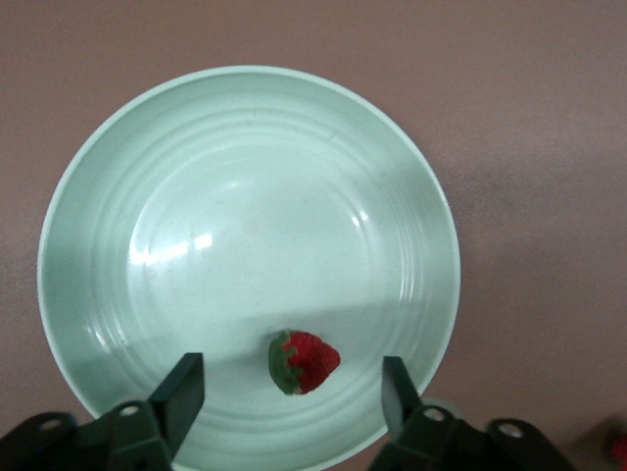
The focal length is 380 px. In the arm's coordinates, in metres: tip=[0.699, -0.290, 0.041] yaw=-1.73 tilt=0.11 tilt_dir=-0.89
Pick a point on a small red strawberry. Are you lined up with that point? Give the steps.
Small red strawberry: at (301, 360)
Where the gripper would land: (292, 371)
Error right in the picture ≈ 0.004 m
Error up in the picture ≈ 0.005 m
Picture right, in the arm's axes = (cos(yaw), sin(yaw)) = (cos(-1.73), sin(-1.73)) = (-0.159, -0.987)
Picture up, in the arm's axes = (-sin(yaw), cos(yaw)) = (0.987, -0.159)
Move = error right × picture right + error up × picture up = 0.004 × (-0.159, -0.987) + 0.005 × (0.987, -0.159) = (0.004, -0.005) m
New position = tip + move = (0.699, -0.290) + (0.004, -0.005) = (0.703, -0.295) m
Distance to move = √(0.004² + (-0.005)²) = 0.006 m
Lined up (within 0.02 m)? 0.006 < 0.02, so yes
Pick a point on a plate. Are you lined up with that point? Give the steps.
Plate: at (249, 203)
Where the gripper would land: (292, 371)
Error right in the picture ≈ -0.020 m
Error up in the picture ≈ 0.081 m
Picture right, in the arm's axes = (cos(yaw), sin(yaw)) = (cos(-1.73), sin(-1.73)) = (-0.159, -0.987)
Picture up, in the arm's axes = (-sin(yaw), cos(yaw)) = (0.987, -0.159)
Move = error right × picture right + error up × picture up = -0.020 × (-0.159, -0.987) + 0.081 × (0.987, -0.159) = (0.083, 0.007) m
New position = tip + move = (0.699, -0.290) + (0.083, 0.007) = (0.782, -0.283) m
Distance to move = √(0.083² + 0.007²) = 0.083 m
Lined up (within 0.02 m)? 0.083 ≥ 0.02, so no
